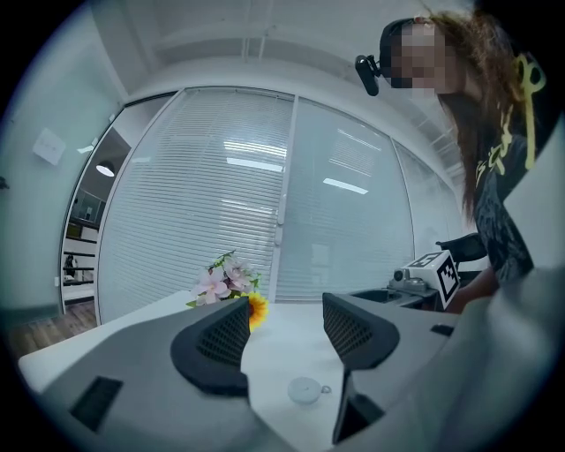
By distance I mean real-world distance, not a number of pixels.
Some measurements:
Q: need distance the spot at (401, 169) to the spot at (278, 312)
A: 150.6 centimetres
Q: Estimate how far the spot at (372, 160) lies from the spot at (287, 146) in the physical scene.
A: 70.7 centimetres
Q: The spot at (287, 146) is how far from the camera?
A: 77.5 centimetres
